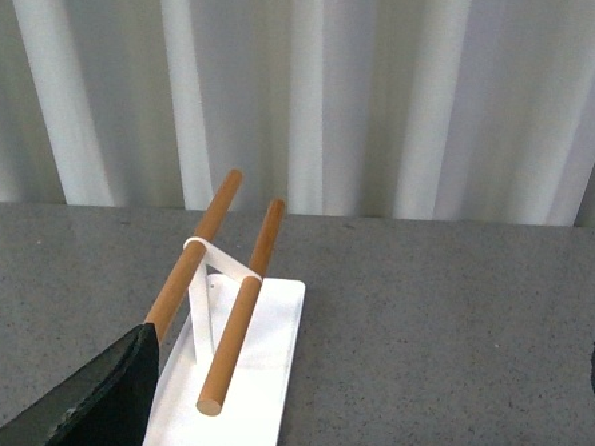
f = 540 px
Question: Camera-to-spot at (162,327) range (centimetres)?
Answer: 30.9cm

Question: Camera-to-spot at (178,407) range (centimetres)?
Answer: 42.9cm

Question: Camera-to-spot at (562,40) range (centimetres)?
Answer: 58.2cm

Question: Camera-to-spot at (94,84) range (centimetres)?
Answer: 63.6cm

Question: Camera-to-spot at (74,433) range (centimetres)?
Answer: 7.2cm

Question: Camera-to-spot at (16,366) range (centimetres)?
Answer: 46.9cm

Question: Tell me how far into the scene the spot at (492,435) sits, measured from the camera. Use centimetres.
Answer: 40.5cm

